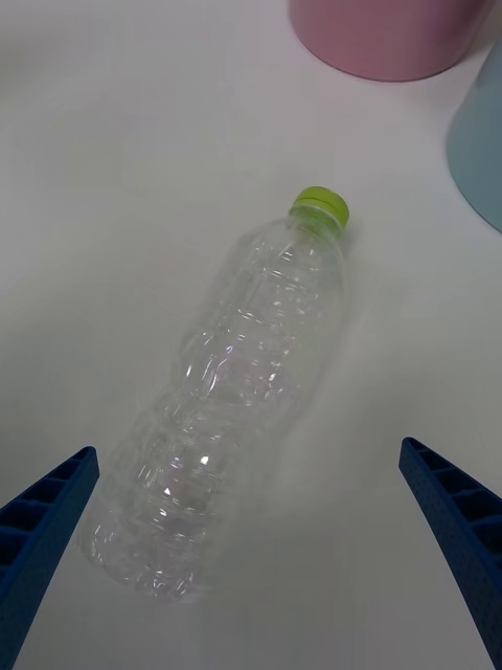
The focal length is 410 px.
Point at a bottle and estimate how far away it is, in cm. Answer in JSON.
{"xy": [182, 483], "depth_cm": 16.5}
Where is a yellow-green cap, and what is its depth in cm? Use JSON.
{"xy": [332, 203], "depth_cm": 21.5}
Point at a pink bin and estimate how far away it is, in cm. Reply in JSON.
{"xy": [384, 40], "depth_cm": 27.3}
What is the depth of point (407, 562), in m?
0.202
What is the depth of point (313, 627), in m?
0.193
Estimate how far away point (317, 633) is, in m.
0.193
